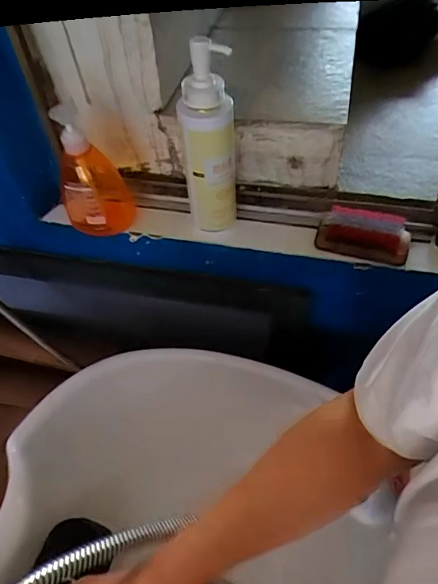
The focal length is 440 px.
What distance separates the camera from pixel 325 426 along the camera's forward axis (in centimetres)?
34.8

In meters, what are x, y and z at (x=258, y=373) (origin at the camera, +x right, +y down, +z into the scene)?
(0.056, 0.116, 0.633)

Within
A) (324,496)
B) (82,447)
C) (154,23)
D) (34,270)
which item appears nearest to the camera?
(324,496)

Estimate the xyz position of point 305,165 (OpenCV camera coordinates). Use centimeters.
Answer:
(12.1, -17.7, 62.1)

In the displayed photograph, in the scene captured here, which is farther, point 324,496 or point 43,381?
point 43,381

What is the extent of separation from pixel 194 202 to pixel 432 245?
29.8 cm

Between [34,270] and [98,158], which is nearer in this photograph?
[98,158]

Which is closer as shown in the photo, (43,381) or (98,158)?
(98,158)

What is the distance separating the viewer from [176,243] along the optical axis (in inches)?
24.49

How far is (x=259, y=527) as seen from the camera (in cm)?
33.9

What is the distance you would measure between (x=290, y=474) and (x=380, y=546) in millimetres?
254

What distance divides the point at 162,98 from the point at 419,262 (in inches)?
15.80

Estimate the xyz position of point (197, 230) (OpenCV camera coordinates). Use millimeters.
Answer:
(-28, -83, 599)

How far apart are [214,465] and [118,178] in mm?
434

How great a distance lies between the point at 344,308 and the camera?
0.627m

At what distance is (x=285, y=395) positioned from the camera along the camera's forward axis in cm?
63.3

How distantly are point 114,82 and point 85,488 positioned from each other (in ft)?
1.827

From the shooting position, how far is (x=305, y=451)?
0.344 m

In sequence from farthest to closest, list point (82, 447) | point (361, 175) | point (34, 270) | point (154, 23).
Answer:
point (361, 175), point (34, 270), point (82, 447), point (154, 23)

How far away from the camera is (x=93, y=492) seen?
62.8 cm

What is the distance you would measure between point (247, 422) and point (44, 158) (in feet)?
1.572

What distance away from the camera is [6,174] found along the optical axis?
0.604 m

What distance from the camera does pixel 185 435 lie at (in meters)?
0.655
